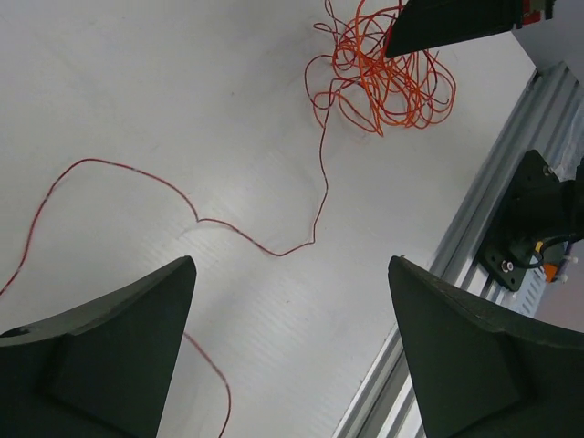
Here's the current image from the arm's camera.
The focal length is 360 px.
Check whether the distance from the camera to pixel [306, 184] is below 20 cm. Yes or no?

No.

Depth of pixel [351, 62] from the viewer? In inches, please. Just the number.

14.8

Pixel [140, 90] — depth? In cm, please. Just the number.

27.9

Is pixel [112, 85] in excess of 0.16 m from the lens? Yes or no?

Yes.

